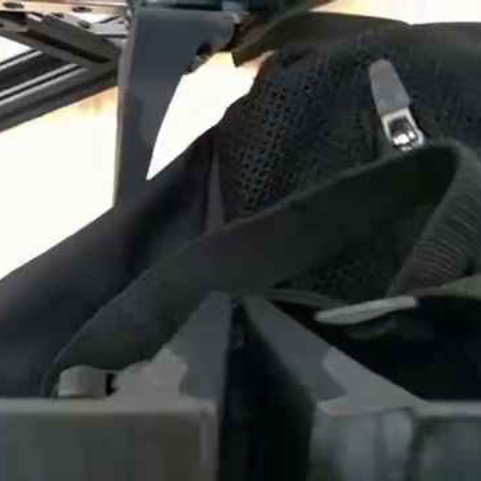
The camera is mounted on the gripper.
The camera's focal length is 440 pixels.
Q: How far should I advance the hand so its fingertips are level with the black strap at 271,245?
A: about 1.0cm
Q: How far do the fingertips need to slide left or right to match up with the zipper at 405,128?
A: right: 5.5cm
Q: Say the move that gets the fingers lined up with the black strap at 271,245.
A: right: 0.9cm, up: 1.5cm
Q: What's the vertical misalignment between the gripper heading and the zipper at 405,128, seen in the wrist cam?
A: up: 4.1cm
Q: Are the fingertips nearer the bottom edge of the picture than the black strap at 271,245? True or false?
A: true
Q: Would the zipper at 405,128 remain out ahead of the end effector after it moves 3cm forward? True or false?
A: true
